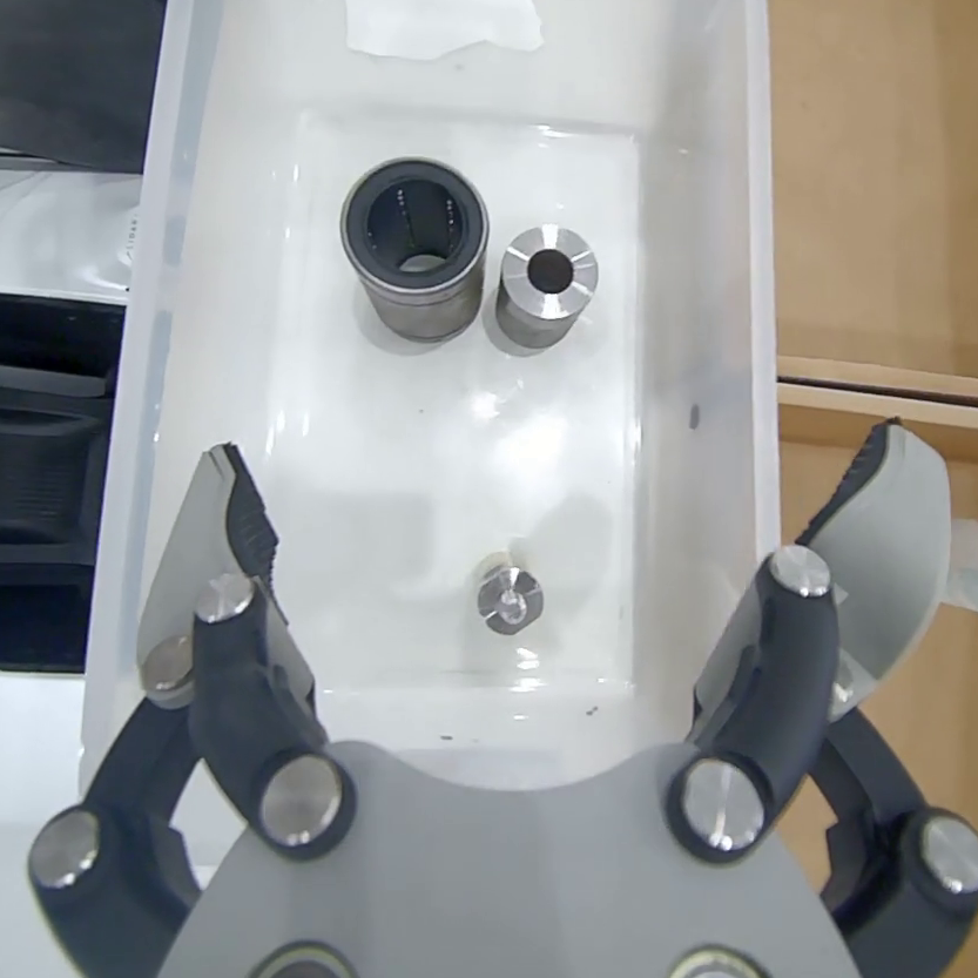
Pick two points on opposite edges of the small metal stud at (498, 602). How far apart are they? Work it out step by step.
Physical size ≈ 2.3 cm
Opposite edges: (483, 619), (528, 573)
Apparent size = √((528 - 483)² + (619 - 573)²) = 64 px
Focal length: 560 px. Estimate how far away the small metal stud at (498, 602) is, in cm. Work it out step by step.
Distance from the camera = focal length · physical size / apparent size = 560 · 2.3 / 64 = 20.1 cm
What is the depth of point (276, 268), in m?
0.260
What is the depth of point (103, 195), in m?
0.496
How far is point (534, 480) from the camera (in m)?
0.263
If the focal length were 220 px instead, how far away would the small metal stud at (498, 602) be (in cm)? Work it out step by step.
Distance from the camera = focal length · physical size / apparent size = 220 · 2.3 / 64 = 7.9 cm
